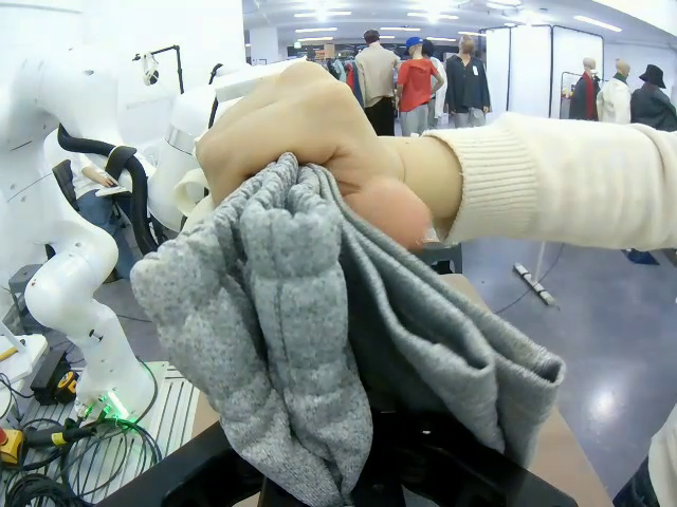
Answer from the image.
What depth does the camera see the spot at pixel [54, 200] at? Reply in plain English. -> The camera sees the spot at pixel [54, 200] at a depth of 54.7 cm.
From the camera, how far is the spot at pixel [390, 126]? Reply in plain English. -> The spot at pixel [390, 126] appears at a camera distance of 403.4 cm.
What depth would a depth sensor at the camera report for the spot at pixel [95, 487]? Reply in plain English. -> From where the picture was taken, the spot at pixel [95, 487] is about 55.3 cm away.
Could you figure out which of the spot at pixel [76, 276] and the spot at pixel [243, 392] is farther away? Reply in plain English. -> Comparing how far the spot at pixel [76, 276] and the spot at pixel [243, 392] are from the camera, the farther is the spot at pixel [76, 276].
